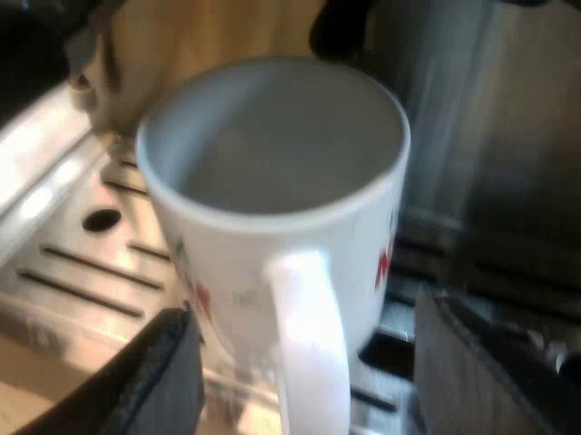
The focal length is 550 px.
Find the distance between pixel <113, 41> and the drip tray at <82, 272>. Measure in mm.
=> 105mm
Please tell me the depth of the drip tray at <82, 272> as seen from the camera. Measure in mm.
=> 253mm
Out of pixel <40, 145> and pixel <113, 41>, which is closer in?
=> Pixel <113, 41>
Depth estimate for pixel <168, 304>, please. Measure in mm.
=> 239mm
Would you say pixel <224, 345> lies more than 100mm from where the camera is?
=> Yes
